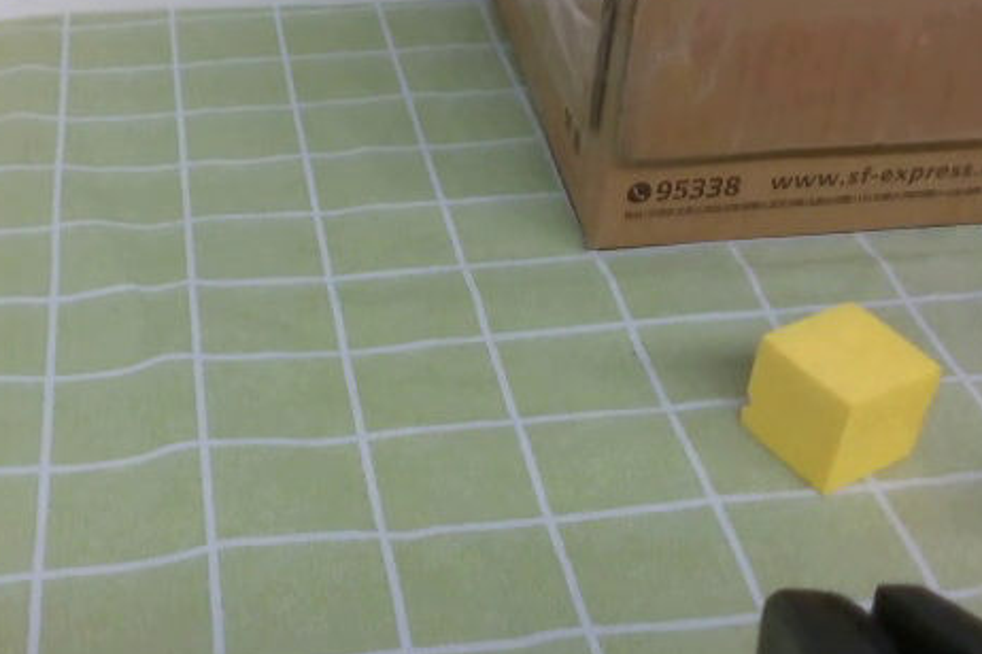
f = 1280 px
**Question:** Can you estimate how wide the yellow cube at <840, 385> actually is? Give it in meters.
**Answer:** 0.057

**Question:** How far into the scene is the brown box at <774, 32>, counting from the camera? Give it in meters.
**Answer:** 0.410

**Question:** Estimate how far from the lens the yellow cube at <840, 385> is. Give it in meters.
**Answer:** 0.364

